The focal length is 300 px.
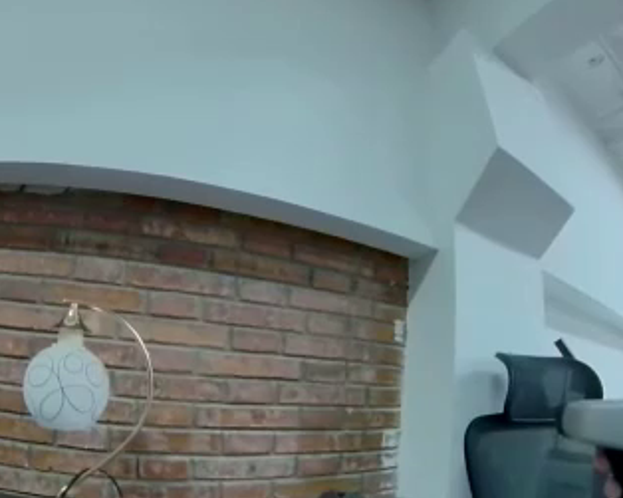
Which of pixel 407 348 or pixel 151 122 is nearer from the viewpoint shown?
pixel 151 122

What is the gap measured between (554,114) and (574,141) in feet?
0.730

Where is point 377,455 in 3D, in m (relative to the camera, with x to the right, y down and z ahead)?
(0.172, 0.535, 0.642)

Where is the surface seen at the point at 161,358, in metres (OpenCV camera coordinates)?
(-0.323, 0.213, 0.575)

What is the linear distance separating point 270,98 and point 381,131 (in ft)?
0.988

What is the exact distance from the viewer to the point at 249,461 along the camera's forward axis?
1.787ft

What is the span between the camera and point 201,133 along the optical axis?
24.95 inches

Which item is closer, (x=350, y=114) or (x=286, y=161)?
(x=286, y=161)

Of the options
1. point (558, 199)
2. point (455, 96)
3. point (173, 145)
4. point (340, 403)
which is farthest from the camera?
point (455, 96)

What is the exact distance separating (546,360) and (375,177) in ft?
2.060

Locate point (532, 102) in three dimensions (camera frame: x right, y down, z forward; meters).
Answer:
(0.703, -0.542, 0.866)

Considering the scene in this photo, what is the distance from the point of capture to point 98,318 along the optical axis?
562 millimetres

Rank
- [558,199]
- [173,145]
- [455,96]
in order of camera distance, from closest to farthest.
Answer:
[173,145] → [558,199] → [455,96]

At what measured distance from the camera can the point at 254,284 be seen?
2.301 ft

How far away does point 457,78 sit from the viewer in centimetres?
84.5

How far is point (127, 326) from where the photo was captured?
569 mm

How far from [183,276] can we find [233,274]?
0.363 feet

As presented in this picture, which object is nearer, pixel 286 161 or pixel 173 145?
pixel 173 145

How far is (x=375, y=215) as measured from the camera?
2.363 feet

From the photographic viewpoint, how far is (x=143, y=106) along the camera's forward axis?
24.08 inches

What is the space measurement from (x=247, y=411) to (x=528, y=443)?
636 millimetres

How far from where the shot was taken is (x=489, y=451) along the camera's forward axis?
419 millimetres
